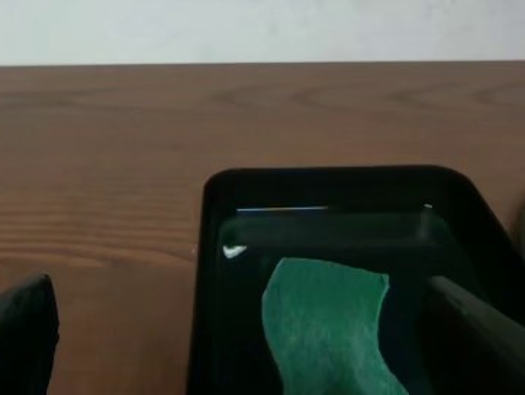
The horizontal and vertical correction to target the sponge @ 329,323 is five centimetres right and twelve centimetres down.
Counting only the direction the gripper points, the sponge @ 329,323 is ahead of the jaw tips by eleven centimetres.
